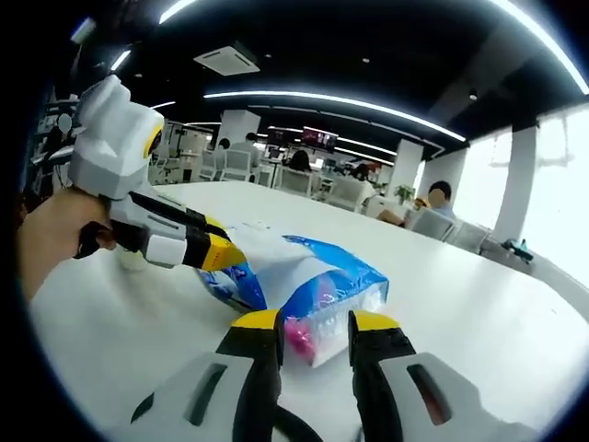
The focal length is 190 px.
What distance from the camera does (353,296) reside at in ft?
0.505

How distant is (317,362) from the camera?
0.120 m

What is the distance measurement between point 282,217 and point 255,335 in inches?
19.85

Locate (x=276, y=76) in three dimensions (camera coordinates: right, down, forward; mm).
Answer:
(-780, -3270, 3365)

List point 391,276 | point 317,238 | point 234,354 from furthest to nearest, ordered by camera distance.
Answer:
point 317,238
point 391,276
point 234,354

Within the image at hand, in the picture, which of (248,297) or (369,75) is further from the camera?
(369,75)

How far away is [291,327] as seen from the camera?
132 millimetres

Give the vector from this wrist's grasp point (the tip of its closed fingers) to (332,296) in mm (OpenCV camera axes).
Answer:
(5, 1, 19)

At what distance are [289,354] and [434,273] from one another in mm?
454

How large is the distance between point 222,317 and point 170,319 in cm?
5.8

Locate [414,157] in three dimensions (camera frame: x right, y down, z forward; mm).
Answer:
(3067, -1979, 5000)

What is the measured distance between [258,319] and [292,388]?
3.52 inches

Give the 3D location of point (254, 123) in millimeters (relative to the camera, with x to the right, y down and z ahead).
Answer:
(-1745, -3064, 5203)

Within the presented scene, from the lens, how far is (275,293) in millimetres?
151

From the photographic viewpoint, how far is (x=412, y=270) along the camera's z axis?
42.6 cm

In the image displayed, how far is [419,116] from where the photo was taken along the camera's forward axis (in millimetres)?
3521

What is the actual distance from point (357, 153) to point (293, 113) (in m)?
2.287

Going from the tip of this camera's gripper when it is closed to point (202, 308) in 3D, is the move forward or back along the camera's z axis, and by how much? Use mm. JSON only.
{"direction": "forward", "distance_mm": 45}

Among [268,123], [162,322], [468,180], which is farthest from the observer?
[268,123]

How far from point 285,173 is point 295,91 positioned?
256.7 cm

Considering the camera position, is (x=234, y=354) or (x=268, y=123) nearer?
(x=234, y=354)

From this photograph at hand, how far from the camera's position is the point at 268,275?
15.8 centimetres

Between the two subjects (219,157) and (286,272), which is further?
(219,157)

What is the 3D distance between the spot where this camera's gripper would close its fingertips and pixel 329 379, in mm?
84

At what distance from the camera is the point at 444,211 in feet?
5.226

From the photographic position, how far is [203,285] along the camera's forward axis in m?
0.208

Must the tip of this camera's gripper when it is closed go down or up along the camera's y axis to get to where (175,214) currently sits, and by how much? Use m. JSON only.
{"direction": "up", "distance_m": 0.065}
